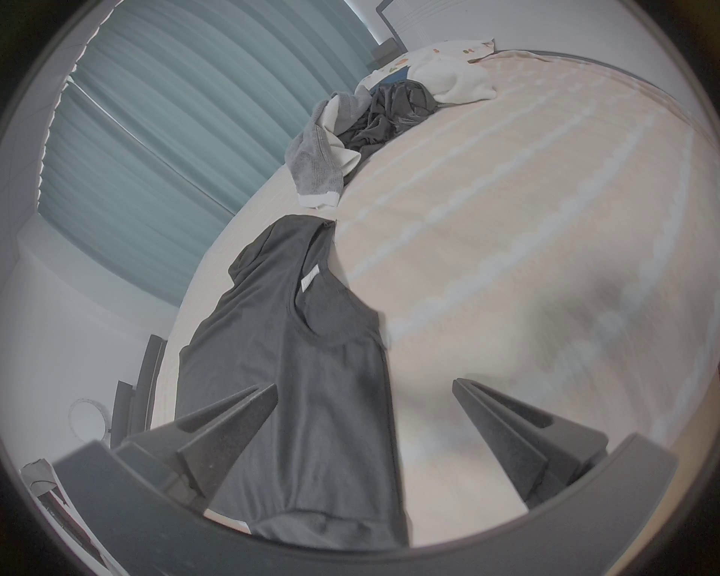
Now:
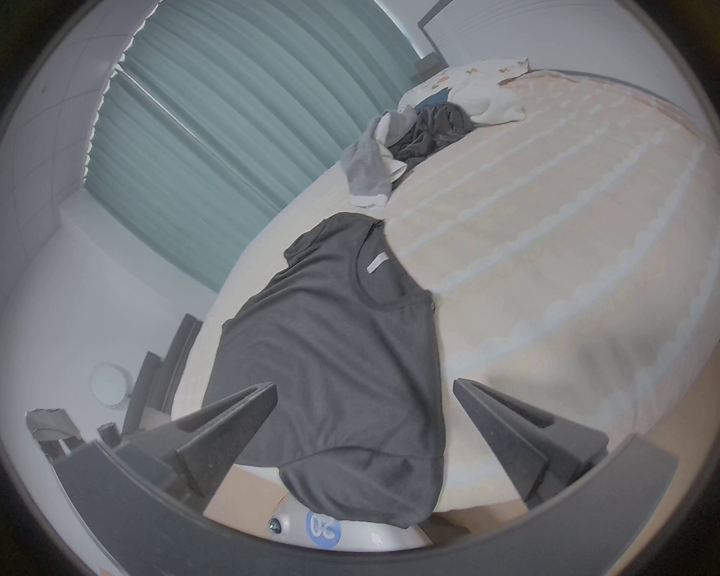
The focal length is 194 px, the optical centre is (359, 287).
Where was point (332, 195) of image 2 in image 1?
[282, 195]
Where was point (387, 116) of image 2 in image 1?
[336, 98]
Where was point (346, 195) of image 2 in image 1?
[295, 195]
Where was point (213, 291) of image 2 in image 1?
[175, 306]
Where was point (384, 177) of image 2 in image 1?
[334, 170]
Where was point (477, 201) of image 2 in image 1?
[450, 195]
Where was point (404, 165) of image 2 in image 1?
[357, 155]
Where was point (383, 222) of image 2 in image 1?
[333, 226]
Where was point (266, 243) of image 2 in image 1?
[219, 253]
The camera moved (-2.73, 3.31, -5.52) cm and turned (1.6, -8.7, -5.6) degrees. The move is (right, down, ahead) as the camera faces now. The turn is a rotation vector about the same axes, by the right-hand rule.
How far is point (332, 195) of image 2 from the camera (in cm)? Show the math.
In image 1: (282, 195)
Lens distortion: too large to triangulate
Depth ~ 61.9 cm
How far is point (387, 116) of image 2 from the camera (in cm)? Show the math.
In image 1: (336, 98)
Lens distortion: too large to triangulate
Depth ~ 32.2 cm
